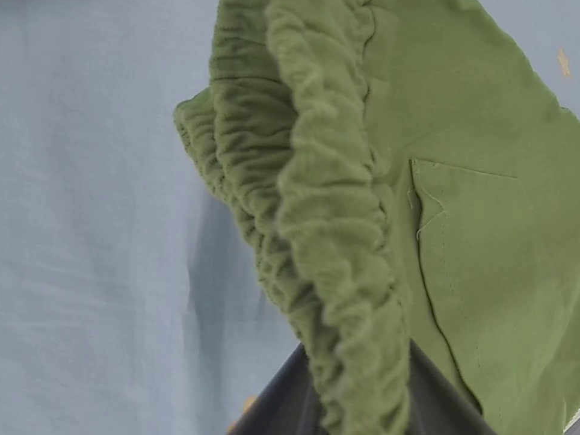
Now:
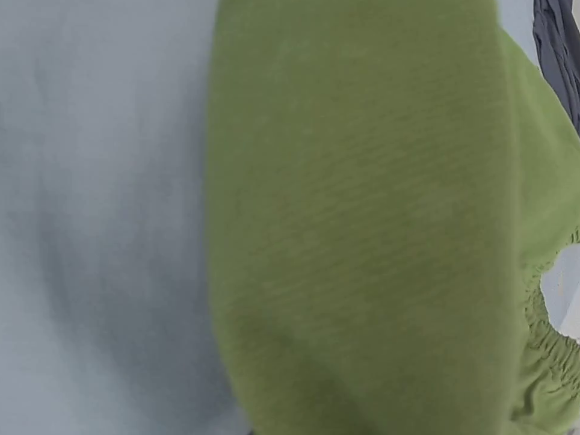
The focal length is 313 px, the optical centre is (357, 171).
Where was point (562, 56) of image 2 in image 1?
out of view
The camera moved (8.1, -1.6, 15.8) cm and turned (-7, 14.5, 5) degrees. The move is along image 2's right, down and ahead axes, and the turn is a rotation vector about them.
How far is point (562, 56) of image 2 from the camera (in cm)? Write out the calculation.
In image 1: out of view, so can't triangulate
Estimated depth ≈ 39.7 cm
